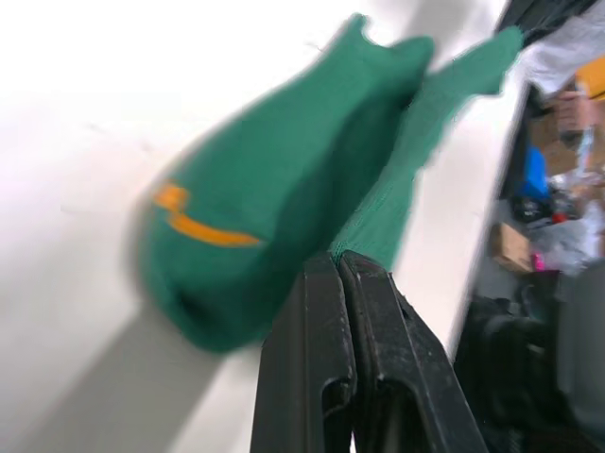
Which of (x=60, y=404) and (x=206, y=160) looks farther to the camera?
(x=206, y=160)

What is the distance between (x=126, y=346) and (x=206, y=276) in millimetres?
30

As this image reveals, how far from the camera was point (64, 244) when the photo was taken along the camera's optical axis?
108 mm

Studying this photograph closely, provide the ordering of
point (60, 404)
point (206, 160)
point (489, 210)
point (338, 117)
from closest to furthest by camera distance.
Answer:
point (60, 404), point (206, 160), point (338, 117), point (489, 210)

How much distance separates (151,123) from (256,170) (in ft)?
0.142

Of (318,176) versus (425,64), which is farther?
(425,64)

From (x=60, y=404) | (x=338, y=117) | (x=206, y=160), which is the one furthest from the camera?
(x=338, y=117)

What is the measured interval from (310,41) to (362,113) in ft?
0.195

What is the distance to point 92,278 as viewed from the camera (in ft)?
0.359

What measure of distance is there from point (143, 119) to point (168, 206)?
44 mm

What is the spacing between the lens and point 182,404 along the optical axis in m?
0.112

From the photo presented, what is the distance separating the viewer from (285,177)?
0.145 metres

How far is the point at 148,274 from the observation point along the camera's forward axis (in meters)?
0.115

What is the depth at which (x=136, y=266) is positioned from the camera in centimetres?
11.7

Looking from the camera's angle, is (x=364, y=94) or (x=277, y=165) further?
(x=364, y=94)

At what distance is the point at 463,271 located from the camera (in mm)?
229

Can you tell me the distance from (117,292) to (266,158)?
2.73 inches

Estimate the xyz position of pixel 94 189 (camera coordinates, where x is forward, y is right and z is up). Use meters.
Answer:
(0.119, -0.067, 0.012)

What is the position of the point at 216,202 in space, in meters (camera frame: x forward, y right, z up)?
(0.123, -0.028, 0.008)

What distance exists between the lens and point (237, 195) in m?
0.129

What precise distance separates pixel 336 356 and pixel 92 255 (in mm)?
88

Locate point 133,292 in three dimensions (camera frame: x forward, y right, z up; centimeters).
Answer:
(11.4, -5.2, -2.0)

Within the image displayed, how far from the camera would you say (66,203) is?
11.3 centimetres
